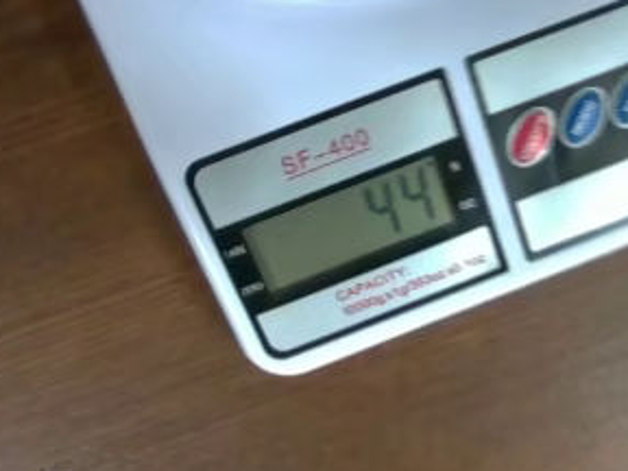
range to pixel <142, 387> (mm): 209
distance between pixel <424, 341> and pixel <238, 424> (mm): 59
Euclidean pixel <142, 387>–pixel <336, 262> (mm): 70
